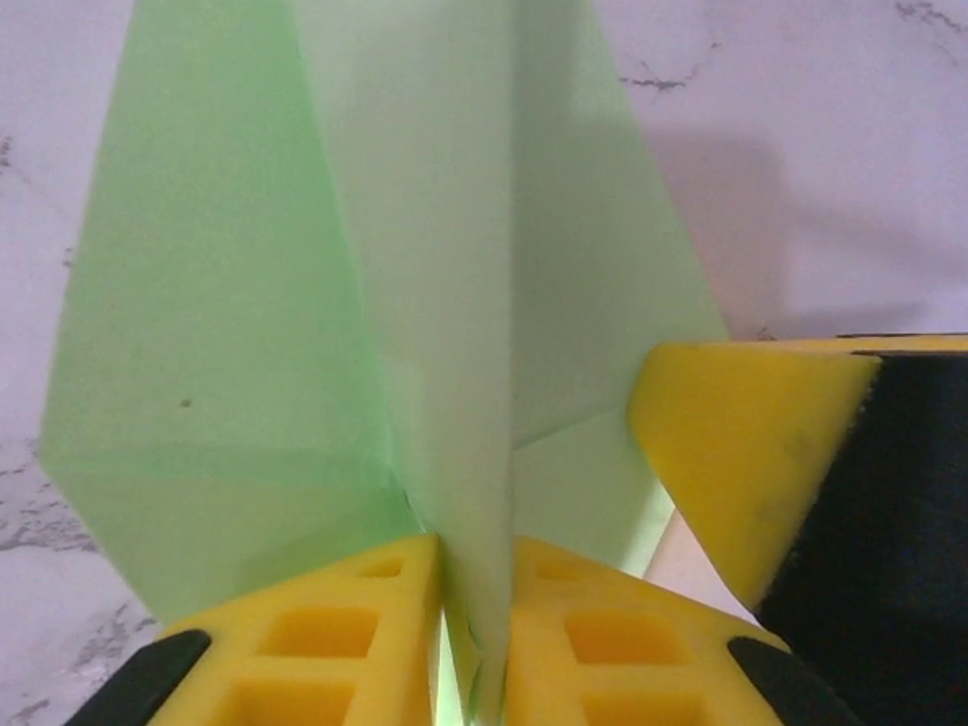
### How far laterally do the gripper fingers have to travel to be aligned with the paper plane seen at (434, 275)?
left by 0.6 centimeters

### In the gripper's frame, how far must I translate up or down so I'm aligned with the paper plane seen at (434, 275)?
up by 3.5 centimeters

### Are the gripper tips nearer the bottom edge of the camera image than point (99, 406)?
yes

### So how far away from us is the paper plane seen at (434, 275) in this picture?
10.5 centimeters

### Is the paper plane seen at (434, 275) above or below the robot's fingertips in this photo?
above

